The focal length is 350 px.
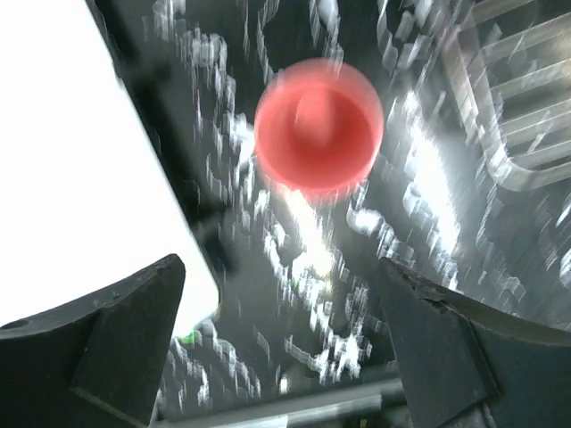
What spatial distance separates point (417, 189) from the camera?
31.9 cm

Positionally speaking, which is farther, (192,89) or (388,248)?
(388,248)

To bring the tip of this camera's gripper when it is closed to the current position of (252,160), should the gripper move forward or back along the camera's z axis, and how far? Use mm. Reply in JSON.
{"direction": "forward", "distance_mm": 179}

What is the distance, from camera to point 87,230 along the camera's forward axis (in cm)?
28.6

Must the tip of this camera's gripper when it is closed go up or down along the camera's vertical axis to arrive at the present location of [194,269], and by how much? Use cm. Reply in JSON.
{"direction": "down", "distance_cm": 3.0}

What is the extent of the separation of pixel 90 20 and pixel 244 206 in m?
0.201

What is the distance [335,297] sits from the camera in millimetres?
368

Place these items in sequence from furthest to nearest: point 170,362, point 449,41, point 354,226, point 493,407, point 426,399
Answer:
point 170,362
point 354,226
point 449,41
point 426,399
point 493,407

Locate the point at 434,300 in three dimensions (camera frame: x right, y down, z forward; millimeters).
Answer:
(41, 23, 95)

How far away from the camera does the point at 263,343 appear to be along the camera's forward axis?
15.74 inches

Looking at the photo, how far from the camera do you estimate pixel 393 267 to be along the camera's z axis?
131 mm

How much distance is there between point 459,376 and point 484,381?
1.0 cm

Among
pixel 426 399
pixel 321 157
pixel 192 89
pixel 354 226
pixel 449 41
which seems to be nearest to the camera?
pixel 426 399

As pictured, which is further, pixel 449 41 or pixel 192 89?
pixel 192 89

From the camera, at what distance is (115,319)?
0.284 ft

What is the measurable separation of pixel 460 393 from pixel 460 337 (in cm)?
1.3

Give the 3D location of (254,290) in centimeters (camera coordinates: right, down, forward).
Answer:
(-3.5, 7.9, 37.7)

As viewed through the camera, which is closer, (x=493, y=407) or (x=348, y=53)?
(x=493, y=407)

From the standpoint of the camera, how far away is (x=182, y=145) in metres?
0.332

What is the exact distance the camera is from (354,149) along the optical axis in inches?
8.84

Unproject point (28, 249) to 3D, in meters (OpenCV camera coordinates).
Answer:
(-0.202, 0.025, 0.268)

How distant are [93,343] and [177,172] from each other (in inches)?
11.12

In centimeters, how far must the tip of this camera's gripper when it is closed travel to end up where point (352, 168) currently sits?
9.7

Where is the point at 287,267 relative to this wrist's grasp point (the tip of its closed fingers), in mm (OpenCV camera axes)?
(3, 32, 213)

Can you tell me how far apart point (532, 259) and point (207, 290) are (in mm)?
312

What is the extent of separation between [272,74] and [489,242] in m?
0.254

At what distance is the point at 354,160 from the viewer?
0.726ft
